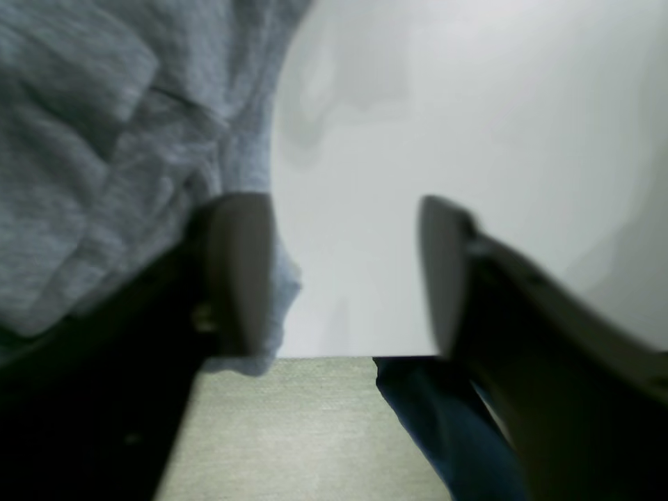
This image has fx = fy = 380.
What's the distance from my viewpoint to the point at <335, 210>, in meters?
Roughly 0.183 m.

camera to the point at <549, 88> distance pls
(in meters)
Roughly 0.187 m.

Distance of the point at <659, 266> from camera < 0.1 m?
No.

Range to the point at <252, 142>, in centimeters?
Roughly 16.4 cm.

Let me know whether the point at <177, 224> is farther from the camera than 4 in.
Yes.

